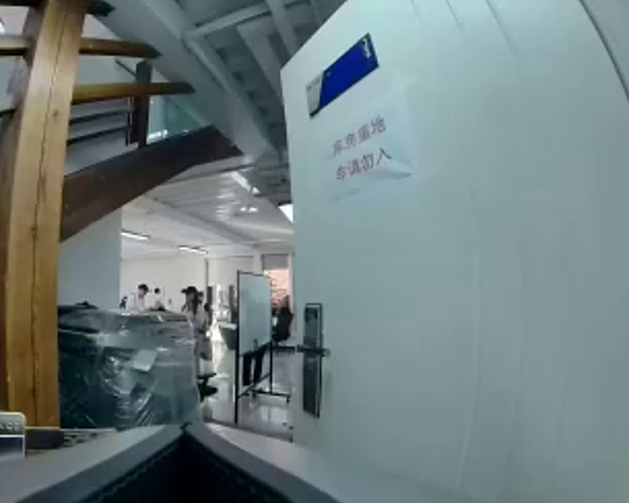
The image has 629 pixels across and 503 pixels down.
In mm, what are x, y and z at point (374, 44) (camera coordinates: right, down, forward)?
(199, -564, 833)

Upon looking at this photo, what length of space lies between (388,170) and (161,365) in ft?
3.684

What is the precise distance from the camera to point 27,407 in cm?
46.3

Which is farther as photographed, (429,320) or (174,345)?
(174,345)

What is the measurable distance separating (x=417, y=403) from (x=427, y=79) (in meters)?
0.698

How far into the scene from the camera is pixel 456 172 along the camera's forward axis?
25.83 inches

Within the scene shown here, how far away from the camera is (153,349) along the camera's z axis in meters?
1.146

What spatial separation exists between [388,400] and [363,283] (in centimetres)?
28.6

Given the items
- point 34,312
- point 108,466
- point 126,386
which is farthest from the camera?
point 126,386

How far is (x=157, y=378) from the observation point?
1.118 metres

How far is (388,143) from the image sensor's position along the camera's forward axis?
2.597ft

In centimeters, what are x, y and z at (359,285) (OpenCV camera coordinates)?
(11.7, 8.5, 83.0)

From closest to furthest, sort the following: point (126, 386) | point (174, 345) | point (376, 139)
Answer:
point (376, 139) < point (126, 386) < point (174, 345)

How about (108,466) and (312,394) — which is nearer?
(108,466)

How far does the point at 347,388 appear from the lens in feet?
2.646

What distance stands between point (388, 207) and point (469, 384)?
415mm

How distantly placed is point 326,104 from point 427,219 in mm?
518

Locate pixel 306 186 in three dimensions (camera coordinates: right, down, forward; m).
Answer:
(-0.022, -0.213, 1.050)

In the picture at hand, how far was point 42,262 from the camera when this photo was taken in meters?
0.567

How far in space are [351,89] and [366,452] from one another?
957mm

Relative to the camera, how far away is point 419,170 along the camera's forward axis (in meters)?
0.722

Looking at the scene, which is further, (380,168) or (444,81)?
(380,168)

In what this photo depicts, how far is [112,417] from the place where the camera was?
905mm
